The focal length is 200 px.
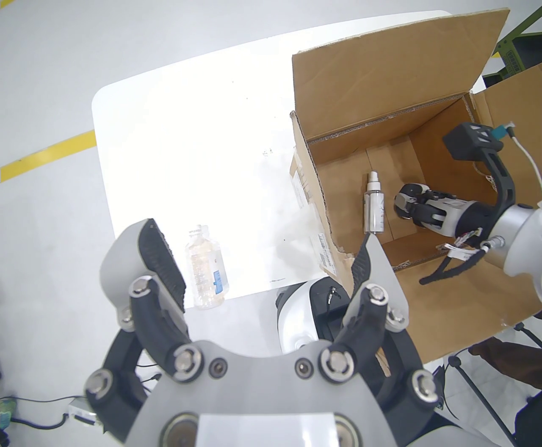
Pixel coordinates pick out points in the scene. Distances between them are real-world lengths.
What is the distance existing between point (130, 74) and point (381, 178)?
145.4 centimetres

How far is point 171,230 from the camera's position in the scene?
0.483m

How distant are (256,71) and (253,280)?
0.499 m

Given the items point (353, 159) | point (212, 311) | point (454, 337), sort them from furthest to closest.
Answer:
point (212, 311)
point (353, 159)
point (454, 337)

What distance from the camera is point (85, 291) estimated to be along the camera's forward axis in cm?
110.1

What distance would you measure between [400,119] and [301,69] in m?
0.227

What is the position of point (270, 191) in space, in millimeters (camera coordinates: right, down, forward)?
(16, -80, 477)

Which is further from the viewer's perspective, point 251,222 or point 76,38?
point 76,38

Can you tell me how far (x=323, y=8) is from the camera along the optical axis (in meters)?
1.093

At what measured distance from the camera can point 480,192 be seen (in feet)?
1.081

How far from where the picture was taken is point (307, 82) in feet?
0.769

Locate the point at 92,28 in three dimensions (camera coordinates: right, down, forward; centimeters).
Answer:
(-108.4, -124.6, 112.4)

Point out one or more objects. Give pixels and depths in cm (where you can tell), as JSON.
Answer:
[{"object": "white cap", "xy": [374, 182], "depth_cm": 43.0}, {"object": "clear plastic bottle", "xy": [205, 271]}]

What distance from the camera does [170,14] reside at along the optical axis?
111.2 centimetres

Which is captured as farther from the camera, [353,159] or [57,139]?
[57,139]

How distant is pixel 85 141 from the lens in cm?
111.9

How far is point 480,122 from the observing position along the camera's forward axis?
11.75 inches

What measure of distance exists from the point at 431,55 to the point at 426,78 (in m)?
0.035
